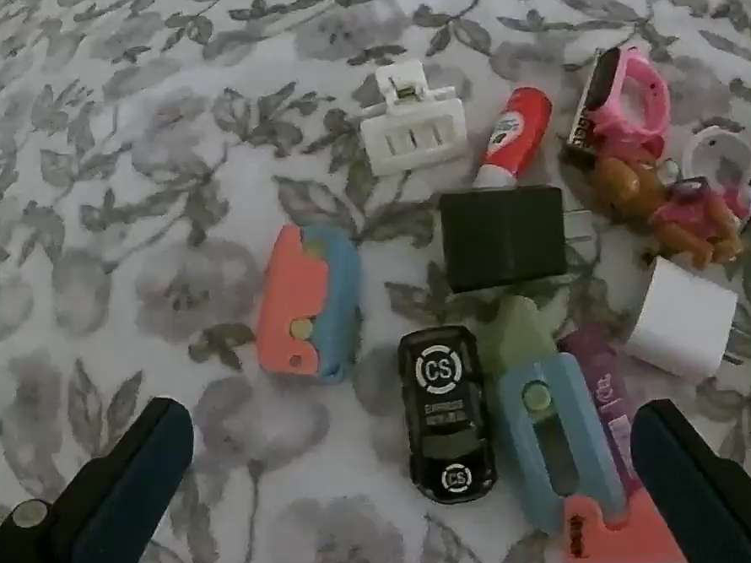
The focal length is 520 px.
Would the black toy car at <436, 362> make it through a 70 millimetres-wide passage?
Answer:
yep
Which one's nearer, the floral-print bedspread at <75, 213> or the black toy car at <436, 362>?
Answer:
the black toy car
